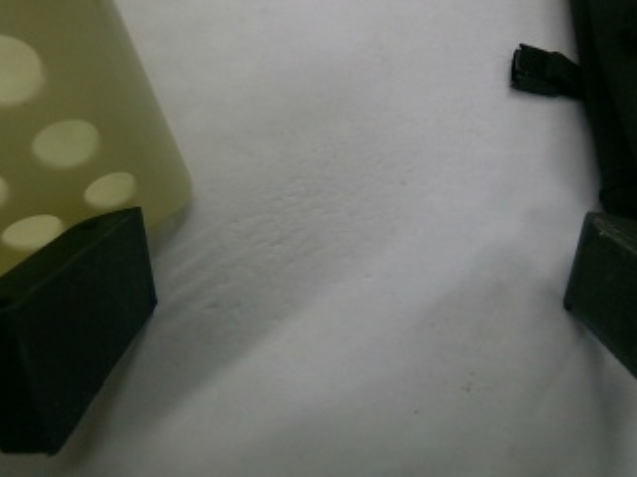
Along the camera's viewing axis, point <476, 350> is 9.1 cm out.
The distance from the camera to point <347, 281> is 9.8 cm.
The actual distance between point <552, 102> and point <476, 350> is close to 7.5 cm.
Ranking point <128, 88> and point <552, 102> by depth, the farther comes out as point <552, 102>.
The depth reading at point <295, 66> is 12.4 cm.
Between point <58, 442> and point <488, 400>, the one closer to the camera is point <58, 442>.
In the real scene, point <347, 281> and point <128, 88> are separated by 5.7 cm, point to point.
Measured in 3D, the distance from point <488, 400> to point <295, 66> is 9.9 cm.
